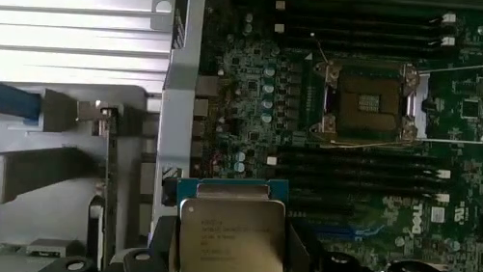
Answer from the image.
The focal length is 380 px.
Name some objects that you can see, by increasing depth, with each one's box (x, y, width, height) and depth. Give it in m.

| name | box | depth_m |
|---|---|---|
| black RAM slot | [278, 154, 160, 22] | 0.338 |
| black RAM slot | [278, 171, 169, 21] | 0.339 |
| black RAM slot | [276, 165, 171, 20] | 0.339 |
| black RAM slot | [275, 160, 173, 22] | 0.339 |
| black RAM slot | [289, 177, 149, 22] | 0.340 |
| black RAM slot | [278, 146, 164, 23] | 0.340 |
| metal CPU socket | [311, 61, 108, 82] | 0.343 |
| black RAM slot | [275, 13, 180, 27] | 0.344 |
| black RAM slot | [283, 23, 160, 23] | 0.344 |
| black RAM slot | [275, 34, 179, 25] | 0.345 |

